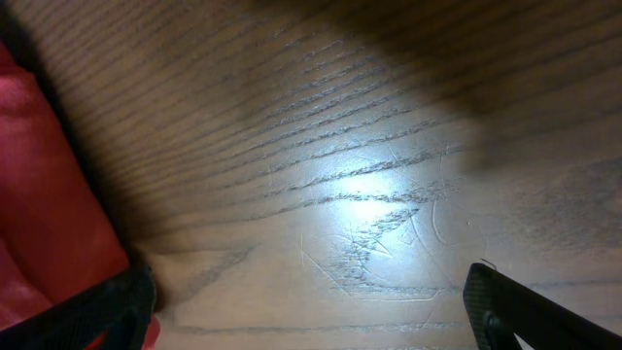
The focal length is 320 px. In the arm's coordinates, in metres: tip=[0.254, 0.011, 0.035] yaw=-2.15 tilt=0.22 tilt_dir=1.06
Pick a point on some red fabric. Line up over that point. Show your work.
Red fabric: at (65, 253)
Spot straight below the gripper: (333, 204)
Gap right in the image ~ -0.124 m
Gap up in the image ~ -0.027 m
Image right, in the arm's axes = (cos(yaw), sin(yaw)) = (cos(-2.15), sin(-2.15)) = (-0.547, -0.837)
Image up, in the arm's axes = (-sin(yaw), cos(yaw)) = (0.837, -0.547)
Move = gap right * image right + gap up * image up = -0.124 * (-0.547, -0.837) + (-0.027) * (0.837, -0.547) = (0.045, 0.119) m
New position = tip + move = (0.254, 0.011) + (0.045, 0.119) = (0.299, 0.130) m
Length of the move = sqrt(0.045**2 + 0.119**2) = 0.127 m
Lined up to begin with (within 0.02 m)? 0.127 >= 0.02, so no
